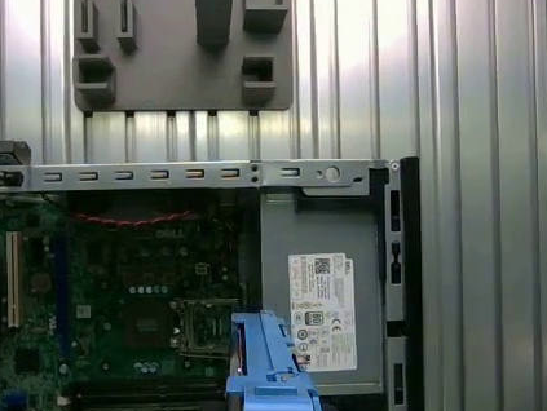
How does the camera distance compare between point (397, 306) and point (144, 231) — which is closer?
point (397, 306)

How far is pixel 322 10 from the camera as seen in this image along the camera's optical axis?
0.510m

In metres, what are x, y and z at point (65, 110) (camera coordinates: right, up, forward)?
(-0.198, 0.091, 0.476)

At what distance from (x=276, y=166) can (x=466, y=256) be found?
0.279 meters

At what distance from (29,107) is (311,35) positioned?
27.9cm

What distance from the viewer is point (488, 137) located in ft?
1.717

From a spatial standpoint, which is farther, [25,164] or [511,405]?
[511,405]

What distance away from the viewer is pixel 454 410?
1.660 feet

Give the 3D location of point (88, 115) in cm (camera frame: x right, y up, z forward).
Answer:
(-17.6, 8.6, 47.9)

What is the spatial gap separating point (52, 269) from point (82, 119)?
14.4cm

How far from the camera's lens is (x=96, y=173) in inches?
12.20

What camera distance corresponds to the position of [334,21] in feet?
1.677

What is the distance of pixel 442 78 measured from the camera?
521 millimetres

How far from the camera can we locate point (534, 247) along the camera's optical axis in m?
0.523

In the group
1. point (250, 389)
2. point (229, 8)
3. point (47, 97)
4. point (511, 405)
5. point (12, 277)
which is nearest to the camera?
point (250, 389)

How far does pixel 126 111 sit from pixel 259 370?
1.238ft

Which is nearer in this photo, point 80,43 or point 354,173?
point 354,173

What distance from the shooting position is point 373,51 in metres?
0.514

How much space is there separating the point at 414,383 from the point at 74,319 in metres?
0.299

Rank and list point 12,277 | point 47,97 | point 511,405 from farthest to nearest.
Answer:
point 511,405
point 47,97
point 12,277

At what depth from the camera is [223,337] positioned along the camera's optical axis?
0.464m

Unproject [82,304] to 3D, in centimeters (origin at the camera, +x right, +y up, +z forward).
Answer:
(-17.6, -9.1, 45.4)

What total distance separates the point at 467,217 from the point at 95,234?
0.359m
